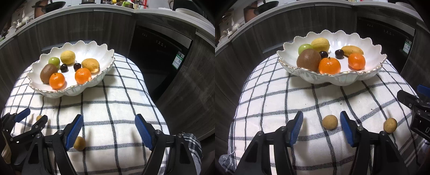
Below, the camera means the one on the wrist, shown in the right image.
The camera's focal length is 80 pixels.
Input: How much is the width of the longan near (329, 122)?
(A) 50 millimetres
(B) 24 millimetres
Output: (B)
Input: The longan near (329, 122) vs the cloth near (275, 102), which is nearer the lens?
(A) the cloth
(B) the longan
Output: (B)
